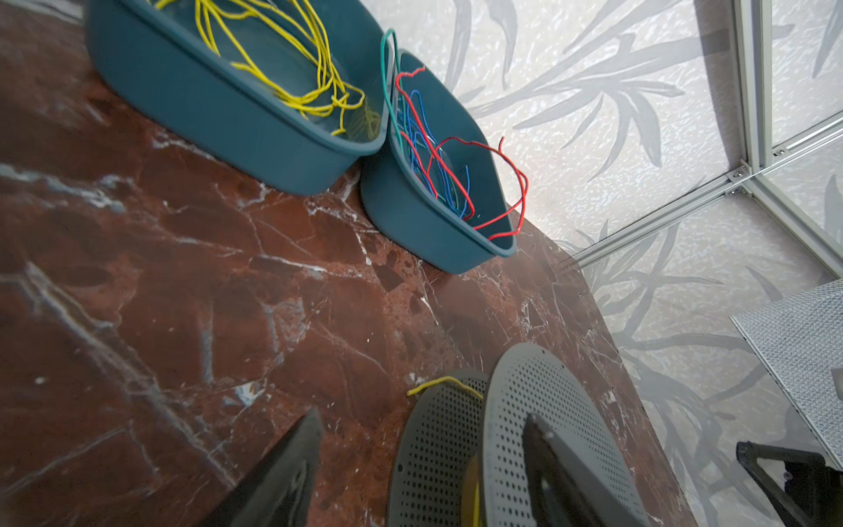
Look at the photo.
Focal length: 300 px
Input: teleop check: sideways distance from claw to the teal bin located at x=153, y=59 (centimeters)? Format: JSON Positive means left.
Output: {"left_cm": 12.0}
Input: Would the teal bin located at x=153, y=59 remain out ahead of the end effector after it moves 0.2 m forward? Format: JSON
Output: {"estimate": false}
